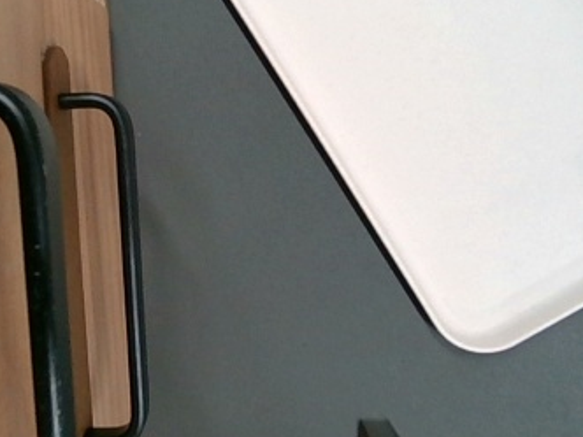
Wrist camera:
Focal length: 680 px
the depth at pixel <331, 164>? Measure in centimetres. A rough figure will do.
About 43 cm.
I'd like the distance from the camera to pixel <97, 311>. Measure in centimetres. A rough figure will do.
I'd say 35 cm.
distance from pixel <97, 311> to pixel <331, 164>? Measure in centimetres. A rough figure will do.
Around 17 cm.
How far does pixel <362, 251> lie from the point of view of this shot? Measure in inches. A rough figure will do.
17 in or so.
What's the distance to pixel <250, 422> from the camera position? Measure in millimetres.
It's roughly 455 mm from the lens.
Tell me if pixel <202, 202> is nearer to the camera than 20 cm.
no
